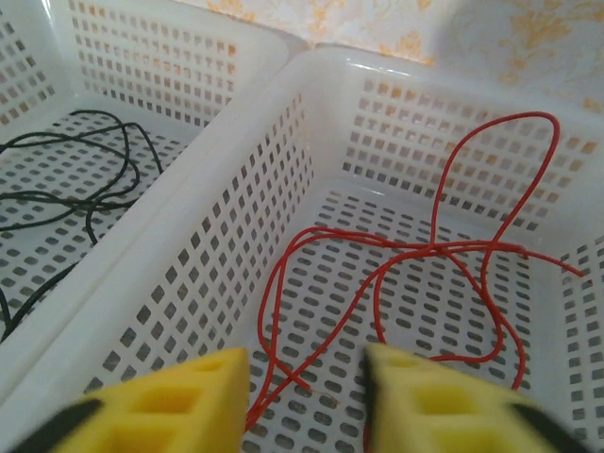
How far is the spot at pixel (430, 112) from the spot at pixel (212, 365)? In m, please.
Around 0.251 metres

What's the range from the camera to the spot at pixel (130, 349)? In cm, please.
Around 15.0 centimetres

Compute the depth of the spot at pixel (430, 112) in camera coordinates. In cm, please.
Around 27.2 centimetres

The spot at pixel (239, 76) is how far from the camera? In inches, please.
Around 11.9 inches

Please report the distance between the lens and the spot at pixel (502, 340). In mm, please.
Around 241 millimetres

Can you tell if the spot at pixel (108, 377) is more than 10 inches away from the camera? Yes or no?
No

